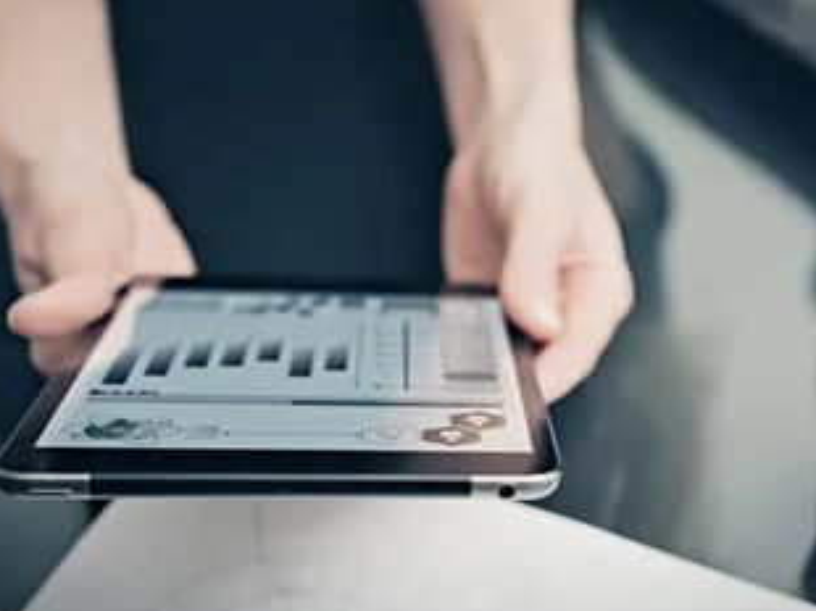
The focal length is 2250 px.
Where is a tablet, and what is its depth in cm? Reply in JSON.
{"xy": [290, 401], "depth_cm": 71.1}
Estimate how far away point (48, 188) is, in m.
0.796
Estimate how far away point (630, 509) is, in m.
0.751
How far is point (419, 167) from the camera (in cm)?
83.2
